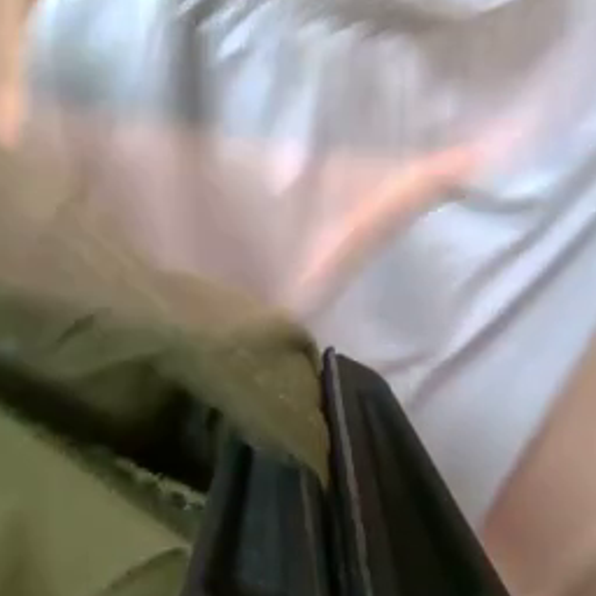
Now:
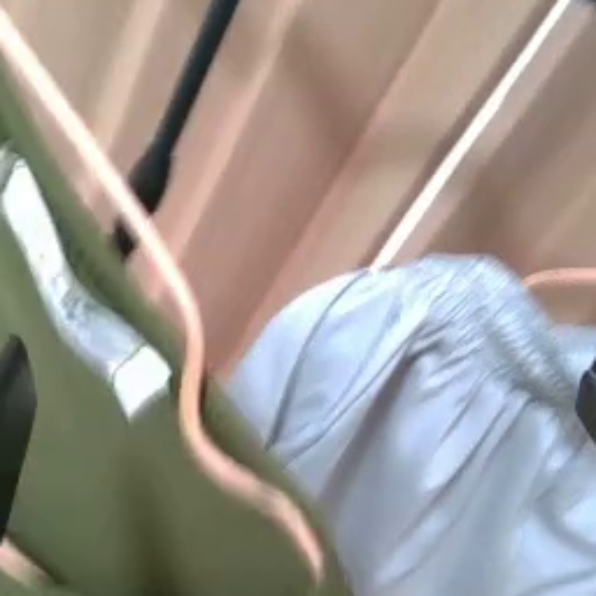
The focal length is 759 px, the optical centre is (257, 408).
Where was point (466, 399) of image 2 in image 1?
[279, 53]
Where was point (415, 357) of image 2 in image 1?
[195, 24]
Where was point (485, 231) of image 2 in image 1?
out of view
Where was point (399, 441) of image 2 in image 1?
[238, 143]
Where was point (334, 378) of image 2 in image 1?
[125, 87]
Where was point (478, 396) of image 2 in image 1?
[295, 46]
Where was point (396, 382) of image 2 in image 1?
[200, 67]
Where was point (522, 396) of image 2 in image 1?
[354, 32]
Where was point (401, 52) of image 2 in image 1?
out of view
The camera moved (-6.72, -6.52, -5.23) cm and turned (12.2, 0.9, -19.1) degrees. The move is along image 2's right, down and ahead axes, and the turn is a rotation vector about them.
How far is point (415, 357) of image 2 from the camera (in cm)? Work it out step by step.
In image 1: (195, 24)
Lens distortion: small
Without the rotation = (195, 24) rotated by (-12.2, -0.9, 19.1) degrees = (282, 206)
Parallax in y = 206 - 357 = -151 px
Pixels from centre = 206 - 408 = -202 px
Depth = (focal length * move down - pixels from centre * move ahead) / parallax = (759 * (-6.52) - (-202) * (-5.23)) / (-151) = (-4948.68 - 1056.46) / (-151) = -6005.14 / (-151) = 39.8 cm
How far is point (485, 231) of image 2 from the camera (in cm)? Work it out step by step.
In image 1: out of view, so can't triangulate
Depth ~ 64.1 cm
